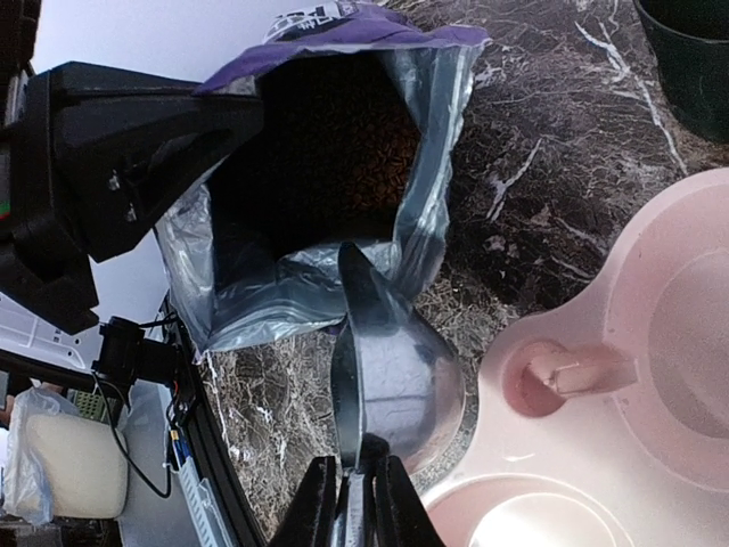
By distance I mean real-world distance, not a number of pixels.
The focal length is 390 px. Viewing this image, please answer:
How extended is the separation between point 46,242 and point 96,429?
0.78 m

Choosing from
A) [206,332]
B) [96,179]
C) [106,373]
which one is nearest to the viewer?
[96,179]

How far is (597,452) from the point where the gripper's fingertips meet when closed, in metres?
0.10

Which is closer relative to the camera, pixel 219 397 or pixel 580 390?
pixel 580 390

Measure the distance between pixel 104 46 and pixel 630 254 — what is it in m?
0.69

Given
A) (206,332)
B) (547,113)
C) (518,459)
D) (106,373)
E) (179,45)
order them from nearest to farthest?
(518,459) < (206,332) < (547,113) < (106,373) < (179,45)

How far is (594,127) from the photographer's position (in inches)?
8.39

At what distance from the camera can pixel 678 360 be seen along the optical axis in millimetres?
138

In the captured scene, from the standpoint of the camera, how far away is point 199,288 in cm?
17.6

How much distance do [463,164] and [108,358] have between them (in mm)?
469

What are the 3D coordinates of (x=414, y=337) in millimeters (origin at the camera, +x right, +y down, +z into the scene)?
(17, 17, 105)

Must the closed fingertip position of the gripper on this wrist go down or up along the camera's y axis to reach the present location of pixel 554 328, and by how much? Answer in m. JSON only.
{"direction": "up", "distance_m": 0.028}

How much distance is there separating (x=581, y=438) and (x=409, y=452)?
0.09 meters

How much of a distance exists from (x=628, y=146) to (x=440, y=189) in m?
0.15

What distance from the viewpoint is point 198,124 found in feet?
0.40

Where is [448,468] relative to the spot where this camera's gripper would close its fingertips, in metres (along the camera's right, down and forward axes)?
(0.058, 0.068, 0.122)

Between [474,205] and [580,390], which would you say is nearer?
[580,390]

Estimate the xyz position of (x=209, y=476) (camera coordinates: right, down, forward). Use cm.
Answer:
(-17.3, 24.2, 40.3)

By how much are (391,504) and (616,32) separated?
0.33m

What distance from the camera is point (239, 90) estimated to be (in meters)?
0.13

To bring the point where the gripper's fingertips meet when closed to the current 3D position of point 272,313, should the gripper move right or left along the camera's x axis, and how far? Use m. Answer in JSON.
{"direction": "left", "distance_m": 0.040}

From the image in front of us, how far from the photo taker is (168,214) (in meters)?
0.16

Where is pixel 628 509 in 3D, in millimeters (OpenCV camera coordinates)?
(104, 89, 104)

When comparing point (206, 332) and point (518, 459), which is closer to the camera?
point (518, 459)

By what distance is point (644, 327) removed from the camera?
0.15 meters

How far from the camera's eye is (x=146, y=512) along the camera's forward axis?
0.51 m

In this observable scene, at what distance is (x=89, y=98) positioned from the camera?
9.8 cm
